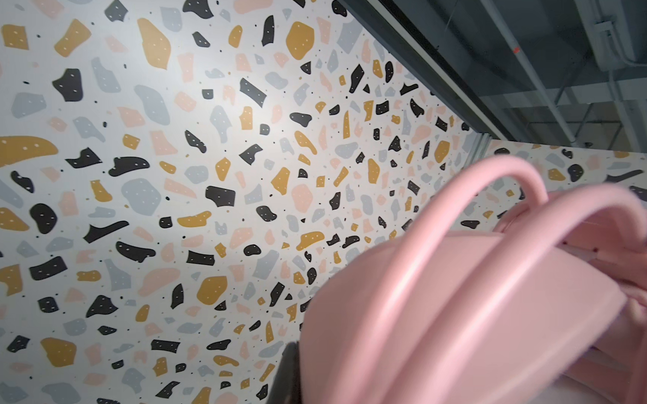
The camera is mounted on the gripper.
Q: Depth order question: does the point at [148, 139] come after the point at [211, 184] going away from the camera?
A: no
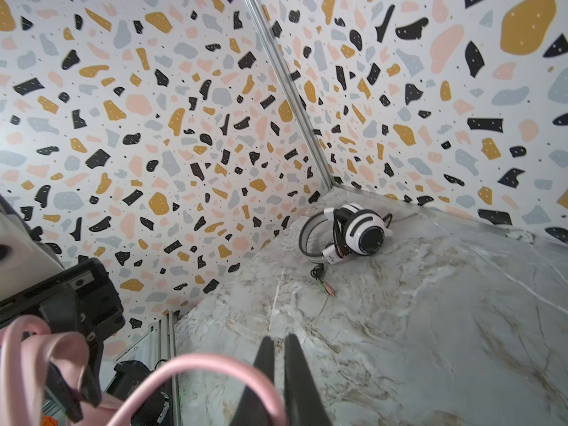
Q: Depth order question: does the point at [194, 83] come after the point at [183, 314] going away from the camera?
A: no
